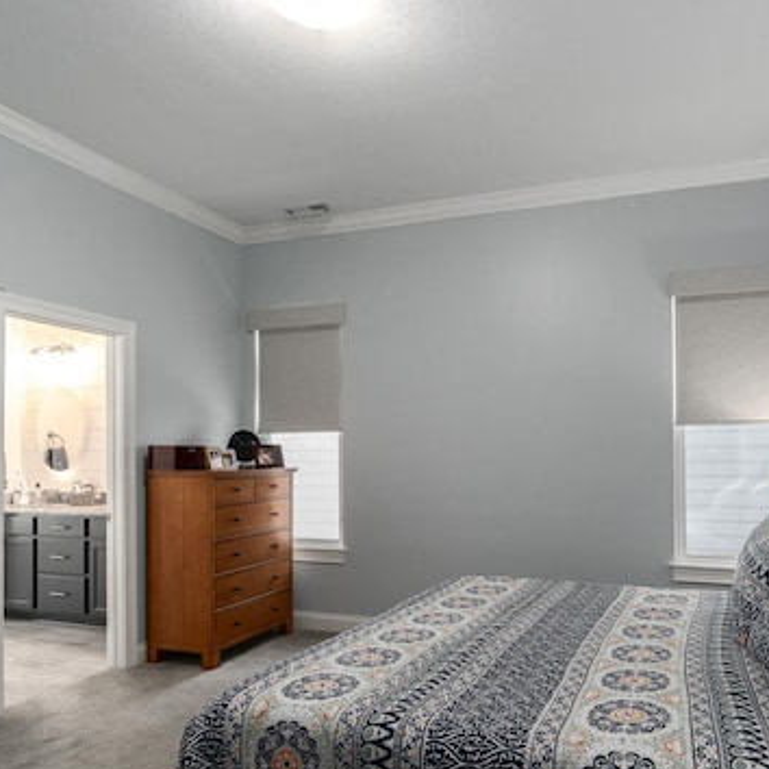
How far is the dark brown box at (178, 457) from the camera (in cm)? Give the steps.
Opposite edges: (146, 458), (211, 457)
True span ≈ 39.5 cm
Span in the image = √((211 − 146)² + (458 − 457)²) = 65 px
Focal length ≈ 680 px
Distance = focal length × true span ÷ span in the image = 680 × 39.5 ÷ 65 = 413.2 cm
